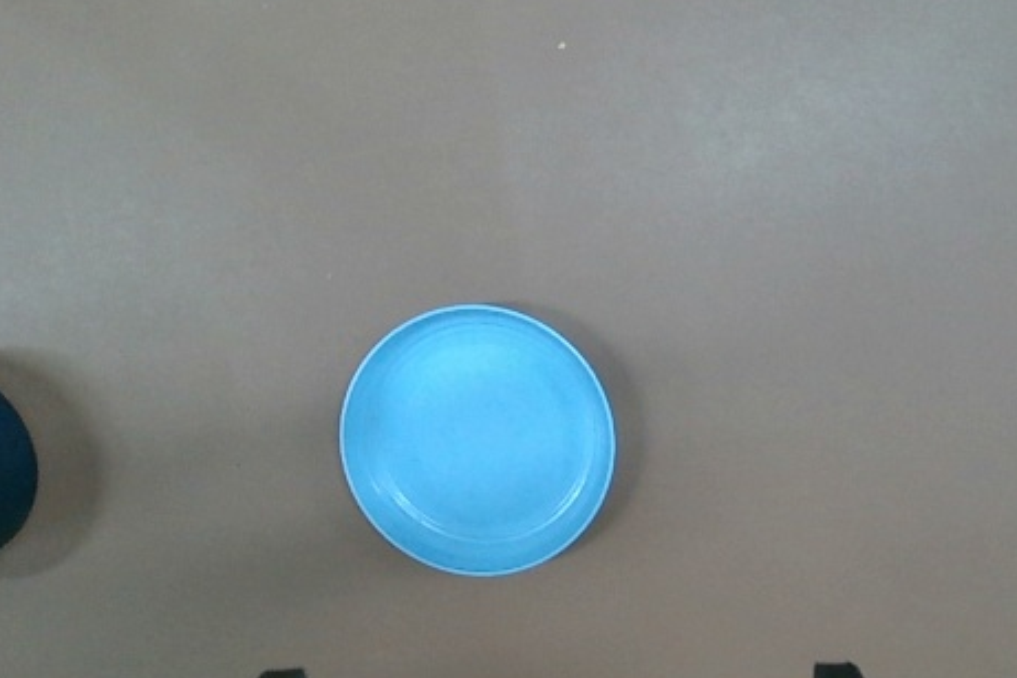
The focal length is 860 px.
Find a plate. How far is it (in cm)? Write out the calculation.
Location: (477, 442)
Edge pixels: (340, 440), (614, 440)
Size in pixels = 614 - 340 = 274 px
True size: about 19.6 cm
Distance = focal length * true size / size in pixels = 860 * 19.6 / 274 = 61.5 cm
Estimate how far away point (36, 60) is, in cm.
60.5
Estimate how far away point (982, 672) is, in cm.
63.8
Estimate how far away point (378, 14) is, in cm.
58.9
